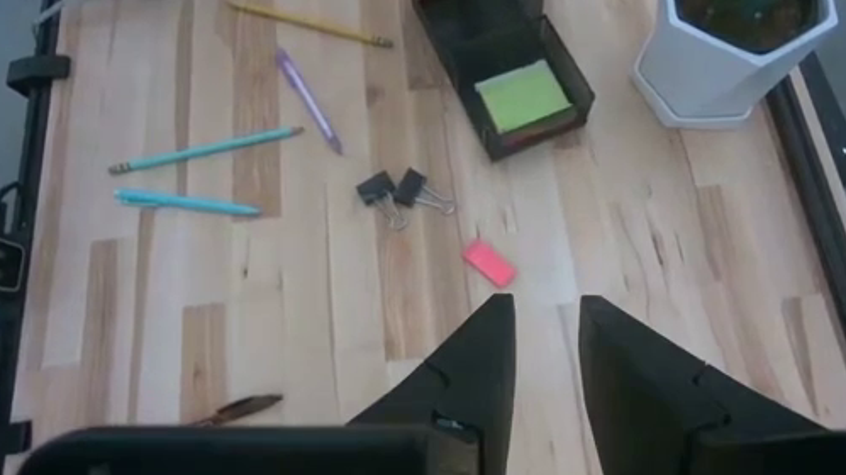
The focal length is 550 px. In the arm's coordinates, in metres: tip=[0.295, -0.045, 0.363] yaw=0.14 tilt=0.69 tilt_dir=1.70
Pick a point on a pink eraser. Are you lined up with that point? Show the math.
Pink eraser: at (484, 258)
Where the gripper would land if lowered straight down: (500, 388)
Gap right in the picture: about -0.014 m
Gap up in the picture: about 0.113 m
Picture right, in the arm's axes = (cos(yaw), sin(yaw)) = (cos(0.14), sin(0.14)) = (0.990, 0.140)
Picture up, in the arm's axes = (-sin(yaw), cos(yaw)) = (-0.140, 0.990)
Move = gap right * picture right + gap up * picture up = -0.014 * (0.990, 0.140) + 0.113 * (-0.140, 0.990) = (-0.030, 0.110) m
Target = tip + move = (0.295, -0.045) + (-0.030, 0.110) = (0.265, 0.065) m
Length of the move = sqrt((-0.030)^2 + 0.110^2) = 0.114 m
Lined up (within 0.02 m)? 0.114 >= 0.02, so no
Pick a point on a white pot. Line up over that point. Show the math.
White pot: at (702, 80)
Where the gripper would land if lowered straight down: (500, 388)
Gap right in the picture: about 0.169 m
Gap up in the picture: about 0.244 m
Picture right, in the arm's axes = (cos(yaw), sin(yaw)) = (cos(0.14), sin(0.14)) = (0.990, 0.140)
Picture up, in the arm's axes = (-sin(yaw), cos(yaw)) = (-0.140, 0.990)
Move = gap right * picture right + gap up * picture up = 0.169 * (0.990, 0.140) + 0.244 * (-0.140, 0.990) = (0.133, 0.265) m
Target = tip + move = (0.295, -0.045) + (0.133, 0.265) = (0.428, 0.220) m
Length of the move = sqrt(0.133^2 + 0.265^2) = 0.297 m
Lined up before moving (within 0.02 m)? 0.297 >= 0.02, so no
